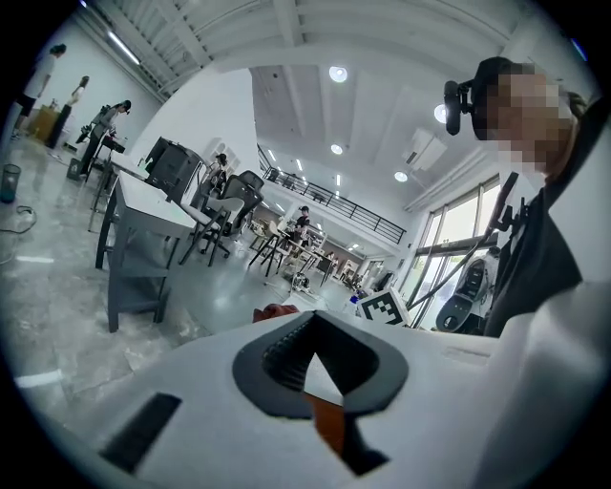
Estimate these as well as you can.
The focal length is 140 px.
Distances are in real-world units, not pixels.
d(the point at (439,180), the point at (430,269)) - 2.90 meters.
the point at (243,157) depth (from camera) - 3.77 meters.
the point at (261,259) distance from the point at (384,281) - 4.43 meters.
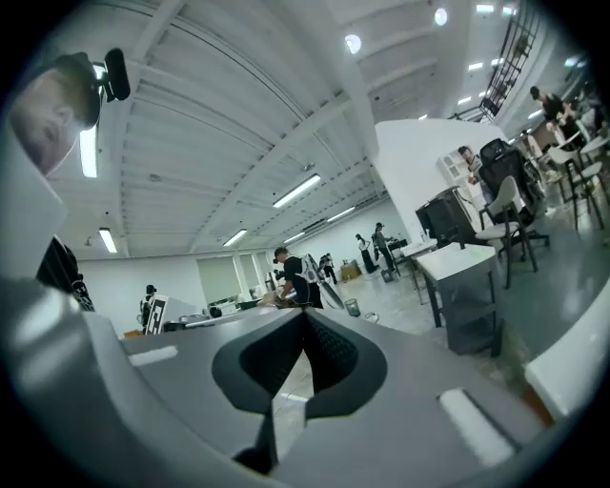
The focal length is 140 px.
d(the point at (315,202), the point at (328,214)) - 0.93 meters.
the point at (208,296) depth (from camera) - 3.96 meters.
the point at (208,296) distance from the point at (269,138) - 4.76 meters.
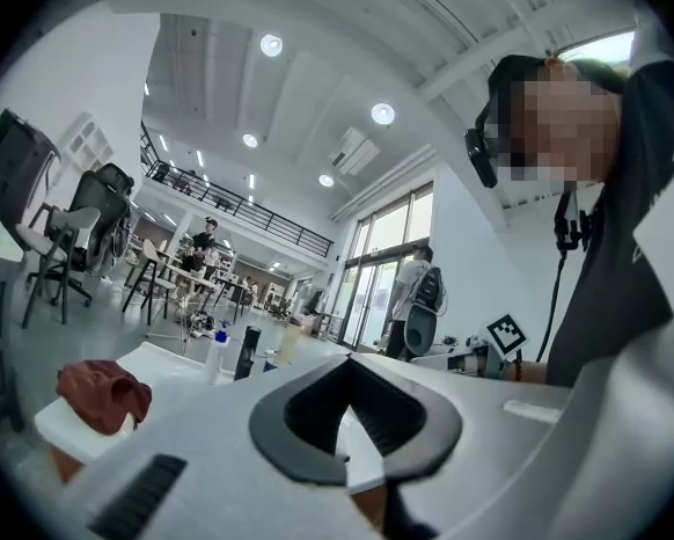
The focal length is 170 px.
d(the point at (272,195), the point at (356,232)) - 3.51 meters.
the point at (356,232) depth (from camera) - 6.26 meters.
the point at (342,278) distance from the point at (226,362) - 4.64 meters.
